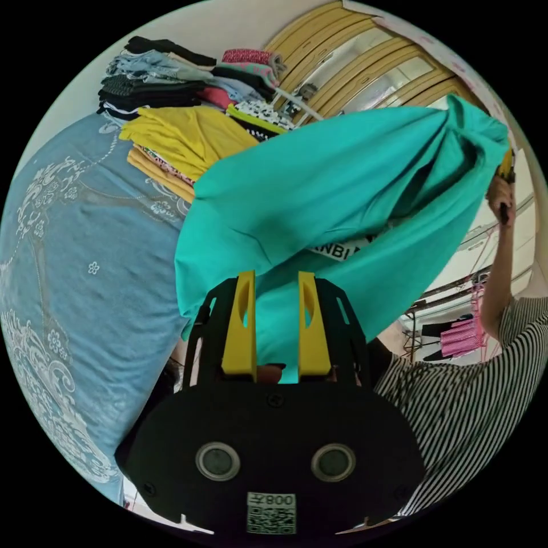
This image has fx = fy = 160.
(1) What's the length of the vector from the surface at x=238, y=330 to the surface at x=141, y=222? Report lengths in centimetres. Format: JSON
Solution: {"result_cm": 30.9}
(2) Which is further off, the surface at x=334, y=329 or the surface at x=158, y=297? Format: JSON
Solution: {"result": "surface at x=158, y=297"}
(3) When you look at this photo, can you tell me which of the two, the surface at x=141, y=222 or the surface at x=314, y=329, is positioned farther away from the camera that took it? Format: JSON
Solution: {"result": "surface at x=141, y=222"}
